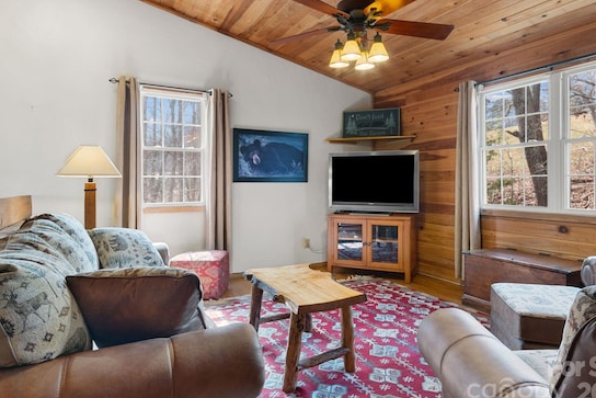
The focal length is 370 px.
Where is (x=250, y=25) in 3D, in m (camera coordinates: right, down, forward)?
(-0.51, -1.88, 3.94)

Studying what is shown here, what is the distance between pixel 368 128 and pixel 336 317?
8.54ft

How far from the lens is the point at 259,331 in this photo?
2.74 meters

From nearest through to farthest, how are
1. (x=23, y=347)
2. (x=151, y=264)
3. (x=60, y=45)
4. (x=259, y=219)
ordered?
(x=23, y=347)
(x=151, y=264)
(x=60, y=45)
(x=259, y=219)

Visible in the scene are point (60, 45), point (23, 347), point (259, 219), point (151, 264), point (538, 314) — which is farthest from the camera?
point (259, 219)

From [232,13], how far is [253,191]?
195 centimetres

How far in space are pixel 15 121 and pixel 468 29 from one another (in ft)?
13.8

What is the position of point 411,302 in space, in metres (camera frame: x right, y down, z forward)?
(1.05, 0.95, 3.39)

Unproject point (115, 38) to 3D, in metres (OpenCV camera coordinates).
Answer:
(-1.86, -1.64, 3.76)

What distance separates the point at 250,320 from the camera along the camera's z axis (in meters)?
2.59

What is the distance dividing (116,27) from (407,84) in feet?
10.9

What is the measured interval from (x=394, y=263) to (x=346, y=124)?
1.92 meters

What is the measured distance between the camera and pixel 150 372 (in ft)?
3.10

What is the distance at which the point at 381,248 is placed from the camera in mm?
4233

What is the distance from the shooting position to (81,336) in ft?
3.46

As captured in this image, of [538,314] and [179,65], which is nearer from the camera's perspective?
[538,314]

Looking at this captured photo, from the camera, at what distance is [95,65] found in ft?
12.1

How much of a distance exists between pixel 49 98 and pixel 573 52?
4.70m

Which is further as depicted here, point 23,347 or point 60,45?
point 60,45

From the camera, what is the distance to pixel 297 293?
2154mm

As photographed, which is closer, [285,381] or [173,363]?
[173,363]

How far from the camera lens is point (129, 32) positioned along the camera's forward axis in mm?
3808

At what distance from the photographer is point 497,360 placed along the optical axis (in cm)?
99
